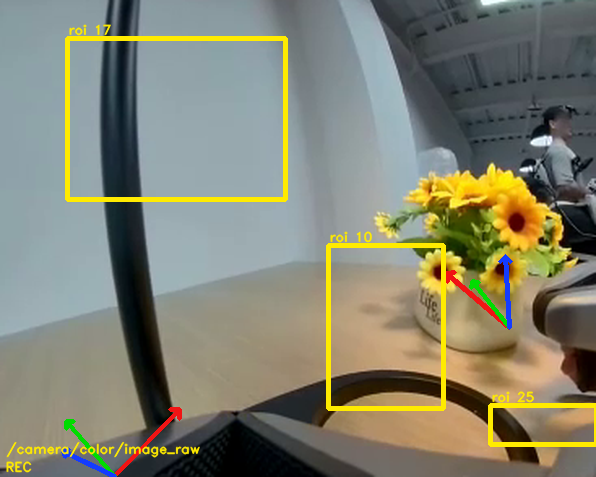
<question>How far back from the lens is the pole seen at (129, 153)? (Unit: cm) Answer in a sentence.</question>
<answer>Relative to the camera, the pole seen at (129, 153) sits at a depth of 6 cm.</answer>
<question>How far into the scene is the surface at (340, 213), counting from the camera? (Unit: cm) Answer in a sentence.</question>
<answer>The depth at the surface at (340, 213) is 122 cm.</answer>
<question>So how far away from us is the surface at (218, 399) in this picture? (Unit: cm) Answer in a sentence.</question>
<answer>The surface at (218, 399) is at a depth of 16 cm.</answer>
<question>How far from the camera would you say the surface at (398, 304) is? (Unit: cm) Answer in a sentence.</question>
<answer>In this image, the depth of the surface at (398, 304) is roughly 37 cm.</answer>
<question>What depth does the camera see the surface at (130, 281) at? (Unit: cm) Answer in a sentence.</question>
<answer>Relative to the camera, the surface at (130, 281) sits at a depth of 6 cm.</answer>
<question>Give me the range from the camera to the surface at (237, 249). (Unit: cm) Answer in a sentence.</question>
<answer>In this image, the depth of the surface at (237, 249) is roughly 81 cm.</answer>
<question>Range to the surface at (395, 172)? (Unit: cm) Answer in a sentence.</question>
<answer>As far as I can tell, the surface at (395, 172) is 120 cm from the camera.</answer>
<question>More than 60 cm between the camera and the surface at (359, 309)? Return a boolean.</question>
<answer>False</answer>
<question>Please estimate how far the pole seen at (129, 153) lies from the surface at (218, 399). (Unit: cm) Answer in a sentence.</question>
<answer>The distance separating the pole seen at (129, 153) and the surface at (218, 399) is roughly 18 cm.</answer>
